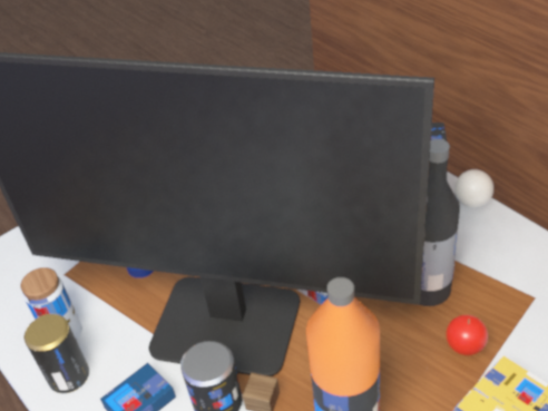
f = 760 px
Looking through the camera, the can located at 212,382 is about 1.02 metres away.
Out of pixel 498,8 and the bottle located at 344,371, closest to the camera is the bottle located at 344,371.
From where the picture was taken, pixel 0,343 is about 1.24 metres away.
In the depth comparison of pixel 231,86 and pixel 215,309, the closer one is pixel 231,86.
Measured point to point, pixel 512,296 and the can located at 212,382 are 0.51 metres apart.
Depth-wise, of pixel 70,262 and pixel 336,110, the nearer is pixel 336,110.
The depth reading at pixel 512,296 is 1.21 metres.
